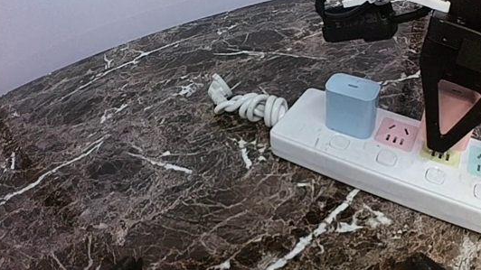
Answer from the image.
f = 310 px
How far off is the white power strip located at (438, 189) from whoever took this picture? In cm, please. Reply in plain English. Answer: The white power strip located at (438, 189) appears at a camera distance of 20.2 centimetres.
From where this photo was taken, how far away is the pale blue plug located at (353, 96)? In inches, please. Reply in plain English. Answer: The depth of the pale blue plug located at (353, 96) is 9.1 inches.
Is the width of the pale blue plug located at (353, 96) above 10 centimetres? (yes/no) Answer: no
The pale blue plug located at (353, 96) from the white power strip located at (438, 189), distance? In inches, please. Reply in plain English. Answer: The 3D distance between the pale blue plug located at (353, 96) and the white power strip located at (438, 189) comes to 3.8 inches.
